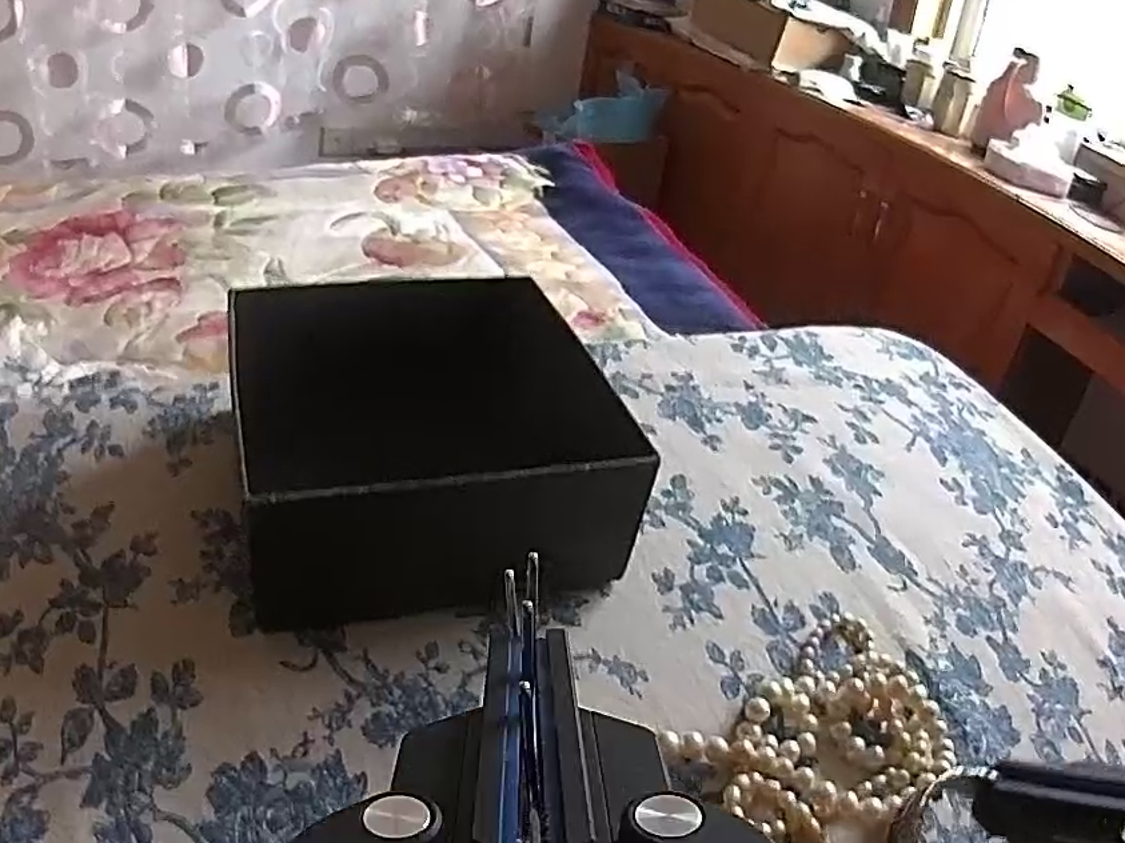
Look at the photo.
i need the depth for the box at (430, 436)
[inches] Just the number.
13
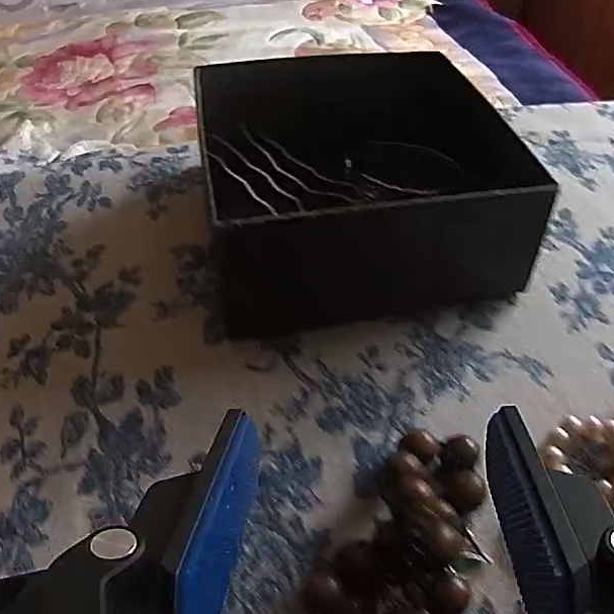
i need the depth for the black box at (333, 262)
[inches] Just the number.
9
